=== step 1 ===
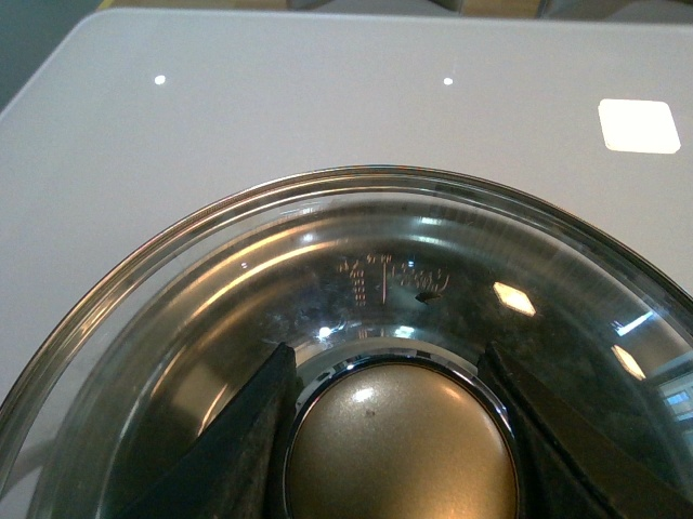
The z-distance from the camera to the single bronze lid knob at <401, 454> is 7.9 cm.
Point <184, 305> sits 17.6 cm from the camera.
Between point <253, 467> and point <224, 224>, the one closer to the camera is point <253, 467>.
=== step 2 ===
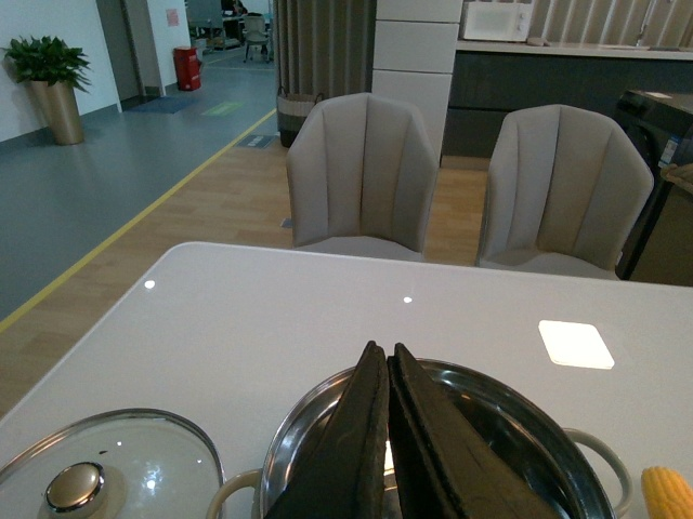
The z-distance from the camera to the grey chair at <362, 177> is 142.5 cm.
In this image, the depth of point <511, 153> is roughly 124.2 cm.
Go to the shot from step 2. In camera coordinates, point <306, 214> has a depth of 142.3 cm.
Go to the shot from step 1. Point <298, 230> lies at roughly 18.8 cm from the camera.
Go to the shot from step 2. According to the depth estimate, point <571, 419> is 52.0 cm from the camera.
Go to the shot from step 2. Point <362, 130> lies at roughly 134.3 cm from the camera.
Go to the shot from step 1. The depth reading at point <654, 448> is 15.1 cm.
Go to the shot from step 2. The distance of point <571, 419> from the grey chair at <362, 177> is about 104.6 cm.
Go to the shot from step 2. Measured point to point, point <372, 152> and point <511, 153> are 41.1 cm apart.
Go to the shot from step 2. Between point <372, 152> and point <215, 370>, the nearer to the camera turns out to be point <215, 370>.
